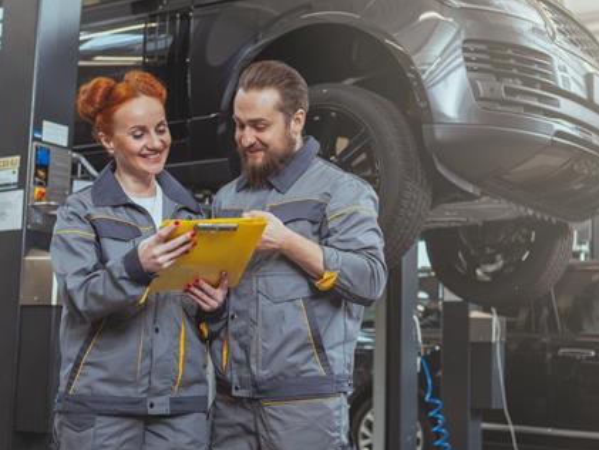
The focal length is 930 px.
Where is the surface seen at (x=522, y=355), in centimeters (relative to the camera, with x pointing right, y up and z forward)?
(128, -75, 527)

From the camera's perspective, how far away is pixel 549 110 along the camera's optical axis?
2.75 metres

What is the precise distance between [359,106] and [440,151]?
0.28 metres

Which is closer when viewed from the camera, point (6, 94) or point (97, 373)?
point (97, 373)

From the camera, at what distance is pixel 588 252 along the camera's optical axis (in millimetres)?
7508

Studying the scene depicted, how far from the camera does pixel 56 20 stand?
2.73 meters

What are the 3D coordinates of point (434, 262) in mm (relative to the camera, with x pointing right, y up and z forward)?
(609, -170, 4147)

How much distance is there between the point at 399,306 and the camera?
4033mm

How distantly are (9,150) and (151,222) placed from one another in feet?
3.13

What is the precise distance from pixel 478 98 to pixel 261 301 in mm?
1180

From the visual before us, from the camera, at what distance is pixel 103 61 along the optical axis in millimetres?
3487

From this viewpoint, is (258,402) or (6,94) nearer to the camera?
(258,402)

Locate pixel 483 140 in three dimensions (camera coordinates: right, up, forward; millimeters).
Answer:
(534, 247, 2675)

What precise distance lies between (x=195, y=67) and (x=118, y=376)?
165 centimetres

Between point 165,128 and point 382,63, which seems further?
point 382,63

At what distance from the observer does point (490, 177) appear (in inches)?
111

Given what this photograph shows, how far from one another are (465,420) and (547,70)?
2.29 m

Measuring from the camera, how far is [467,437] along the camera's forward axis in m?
4.57

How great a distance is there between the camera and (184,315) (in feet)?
6.28

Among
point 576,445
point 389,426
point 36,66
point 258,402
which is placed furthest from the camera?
point 576,445

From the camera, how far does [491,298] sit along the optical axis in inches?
154

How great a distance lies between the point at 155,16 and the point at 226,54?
0.39 meters

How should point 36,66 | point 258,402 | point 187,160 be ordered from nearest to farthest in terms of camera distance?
point 258,402 → point 36,66 → point 187,160
